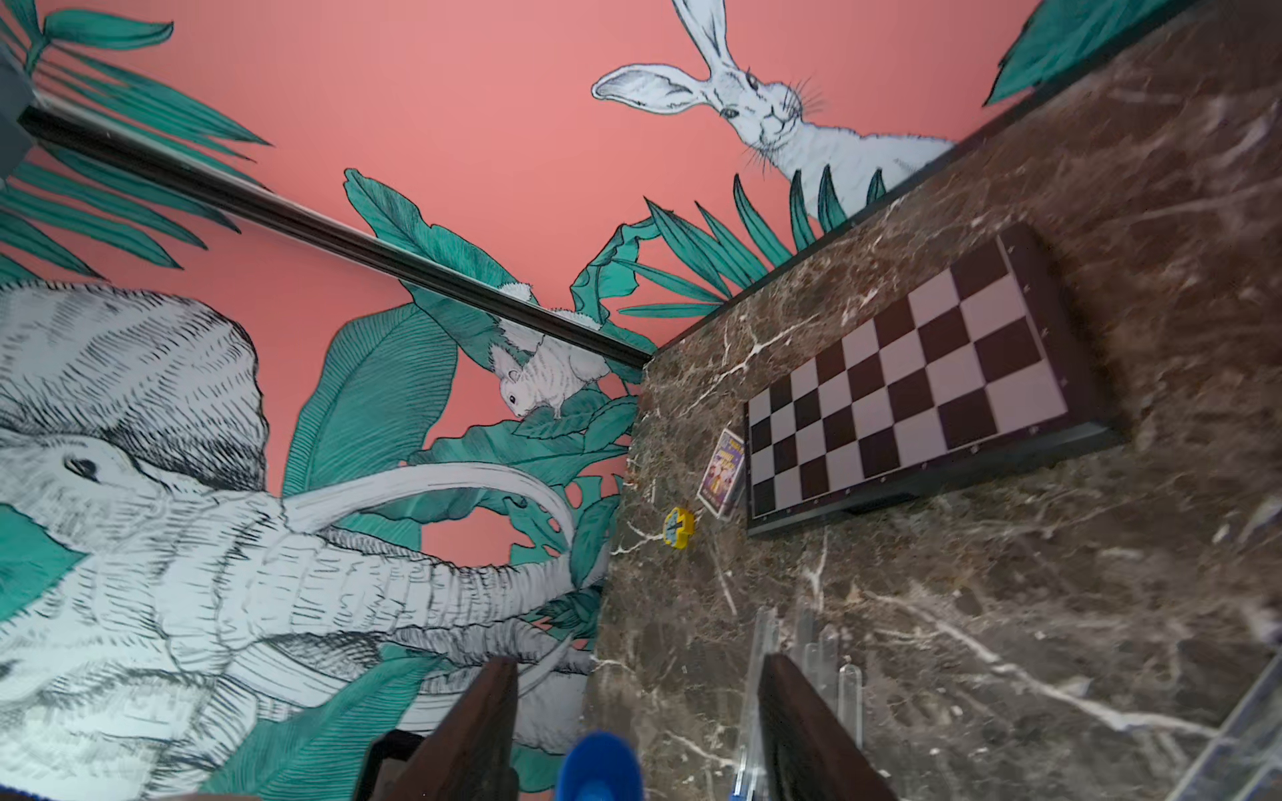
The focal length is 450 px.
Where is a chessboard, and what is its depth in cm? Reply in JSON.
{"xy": [959, 393], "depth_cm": 30.0}
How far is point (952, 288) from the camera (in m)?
0.33
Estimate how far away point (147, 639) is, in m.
0.57
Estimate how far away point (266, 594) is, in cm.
62.8
